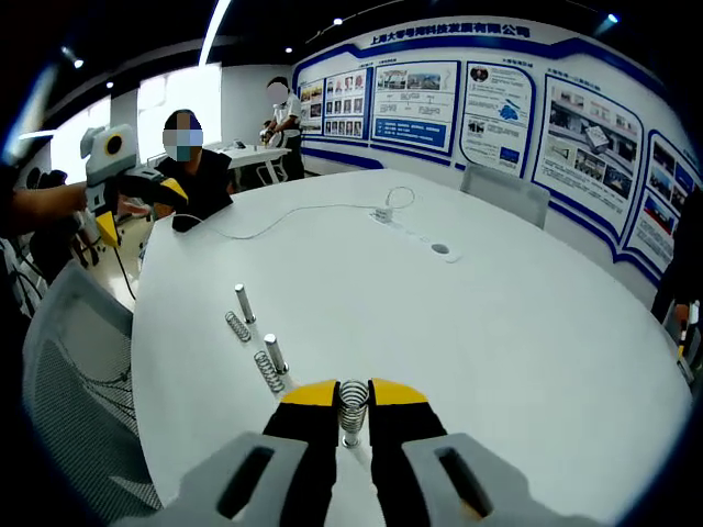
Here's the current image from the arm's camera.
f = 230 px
the pin near (x=349, y=440) distance from viewpoint: 160 mm
distance between the surface at (x=162, y=264) and the pin near (x=349, y=440): 506 mm
the surface at (x=378, y=79) depth value: 2130 mm
the surface at (x=218, y=331) z-depth: 266 mm
the surface at (x=243, y=262) z-depth: 397 mm
depth of the surface at (x=422, y=278): 386 mm
